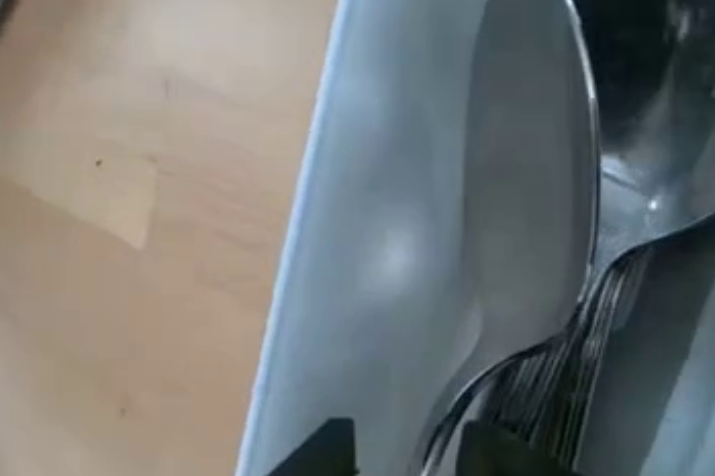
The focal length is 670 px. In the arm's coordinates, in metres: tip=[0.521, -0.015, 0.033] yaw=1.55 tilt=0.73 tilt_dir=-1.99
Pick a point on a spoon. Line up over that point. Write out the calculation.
Spoon: at (521, 195)
Spot straight below the gripper: (450, 438)
Error right in the image ≈ 0.010 m
Error up in the image ≈ 0.041 m
Image right, in the arm's axes = (cos(yaw), sin(yaw)) = (cos(1.55), sin(1.55)) = (0.021, 1.000)
Image up, in the arm's axes = (-sin(yaw), cos(yaw)) = (-1.000, 0.021)
Move = error right × image right + error up × image up = 0.010 × (0.021, 1.000) + 0.041 × (-1.000, 0.021) = (-0.041, 0.011) m
Target = tip + move = (0.521, -0.015) + (-0.041, 0.011) = (0.480, -0.004) m
Length of the move = √((-0.041)² + 0.011²) = 0.042 m
Lined up already (within 0.02 m)? 0.042 ≥ 0.02, so no
